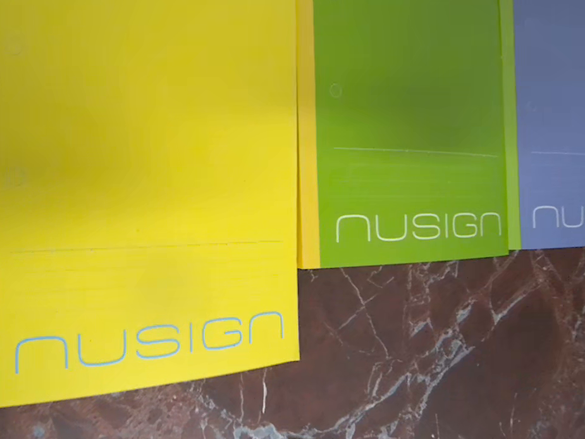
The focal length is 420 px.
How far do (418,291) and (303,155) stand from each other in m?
0.11

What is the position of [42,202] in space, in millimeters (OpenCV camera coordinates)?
(-97, -6, 148)

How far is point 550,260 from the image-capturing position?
1.089ft

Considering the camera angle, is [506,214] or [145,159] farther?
[506,214]

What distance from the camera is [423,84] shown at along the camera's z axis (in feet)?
0.85

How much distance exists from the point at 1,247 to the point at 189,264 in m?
0.08

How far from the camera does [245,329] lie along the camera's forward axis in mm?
195

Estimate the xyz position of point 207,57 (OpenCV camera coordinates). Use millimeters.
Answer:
(-39, -69, 190)

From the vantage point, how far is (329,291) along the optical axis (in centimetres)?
23.2

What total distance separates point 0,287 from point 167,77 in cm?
10.7

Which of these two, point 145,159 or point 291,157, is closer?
point 145,159

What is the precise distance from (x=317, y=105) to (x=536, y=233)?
0.17 metres

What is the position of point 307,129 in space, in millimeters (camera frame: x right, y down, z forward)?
(5, -41, 217)

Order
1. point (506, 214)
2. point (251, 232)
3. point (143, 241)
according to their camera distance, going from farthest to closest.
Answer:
point (506, 214)
point (251, 232)
point (143, 241)

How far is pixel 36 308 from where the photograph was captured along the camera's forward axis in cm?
14.5

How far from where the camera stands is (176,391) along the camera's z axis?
0.607 ft

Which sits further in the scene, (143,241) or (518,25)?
(518,25)

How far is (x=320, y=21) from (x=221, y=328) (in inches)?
5.87

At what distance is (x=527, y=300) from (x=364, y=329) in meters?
0.13

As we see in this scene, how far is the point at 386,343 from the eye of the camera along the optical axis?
9.93 inches

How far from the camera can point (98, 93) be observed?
6.39 inches

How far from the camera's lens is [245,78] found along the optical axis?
0.656 feet

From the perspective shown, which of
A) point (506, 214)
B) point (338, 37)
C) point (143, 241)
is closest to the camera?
point (143, 241)
